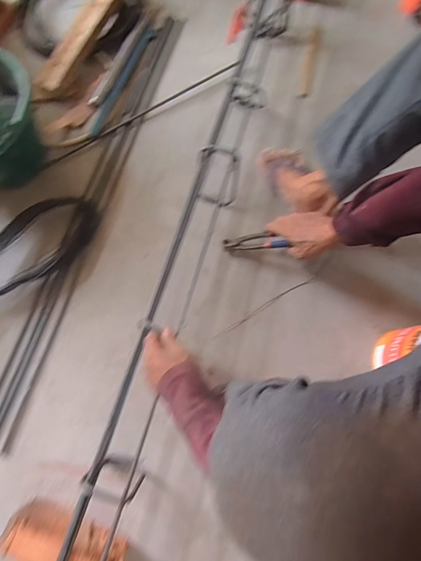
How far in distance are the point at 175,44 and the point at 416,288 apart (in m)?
0.87

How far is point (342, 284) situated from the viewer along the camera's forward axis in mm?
718

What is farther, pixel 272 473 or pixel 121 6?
pixel 121 6

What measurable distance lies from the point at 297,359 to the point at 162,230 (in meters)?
0.40

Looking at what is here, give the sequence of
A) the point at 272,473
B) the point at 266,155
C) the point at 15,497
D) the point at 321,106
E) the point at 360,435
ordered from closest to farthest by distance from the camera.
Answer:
the point at 272,473 < the point at 360,435 < the point at 15,497 < the point at 266,155 < the point at 321,106

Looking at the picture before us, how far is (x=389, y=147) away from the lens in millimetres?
530

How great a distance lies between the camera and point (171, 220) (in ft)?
2.43

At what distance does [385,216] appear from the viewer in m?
0.44

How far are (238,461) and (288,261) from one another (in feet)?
1.85

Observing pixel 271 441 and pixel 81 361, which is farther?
pixel 81 361

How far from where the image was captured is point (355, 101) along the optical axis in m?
0.54

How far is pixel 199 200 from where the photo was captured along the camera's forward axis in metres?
0.75

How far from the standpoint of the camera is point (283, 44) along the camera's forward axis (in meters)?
0.90

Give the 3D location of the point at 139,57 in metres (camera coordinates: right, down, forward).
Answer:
(-0.194, -0.597, 0.854)

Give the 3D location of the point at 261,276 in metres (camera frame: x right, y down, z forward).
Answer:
(0.107, -0.008, 0.719)

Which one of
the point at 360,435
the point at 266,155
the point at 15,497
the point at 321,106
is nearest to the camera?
the point at 360,435

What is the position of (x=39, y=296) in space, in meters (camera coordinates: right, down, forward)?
(-0.365, 0.034, 0.663)

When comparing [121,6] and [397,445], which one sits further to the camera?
[121,6]

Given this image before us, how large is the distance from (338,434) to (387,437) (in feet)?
0.13

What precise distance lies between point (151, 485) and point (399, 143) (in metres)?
0.72

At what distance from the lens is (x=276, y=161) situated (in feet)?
2.48

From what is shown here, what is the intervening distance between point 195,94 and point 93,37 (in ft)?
1.10

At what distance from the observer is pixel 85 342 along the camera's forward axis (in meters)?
0.65
